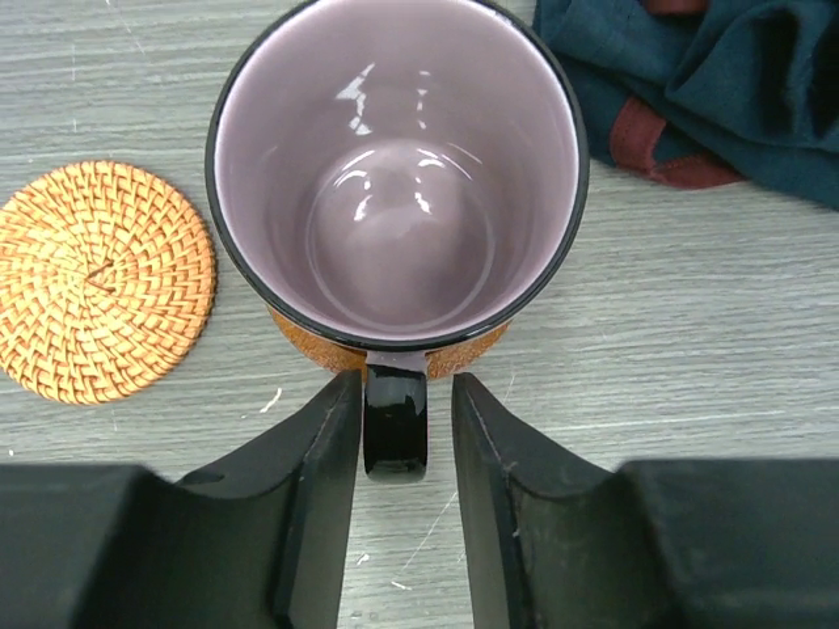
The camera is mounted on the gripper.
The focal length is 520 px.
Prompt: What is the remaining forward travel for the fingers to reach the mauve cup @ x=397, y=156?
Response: 4.9 cm

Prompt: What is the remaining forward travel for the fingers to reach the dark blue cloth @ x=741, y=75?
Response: 8.0 cm

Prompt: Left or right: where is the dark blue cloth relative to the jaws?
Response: Right

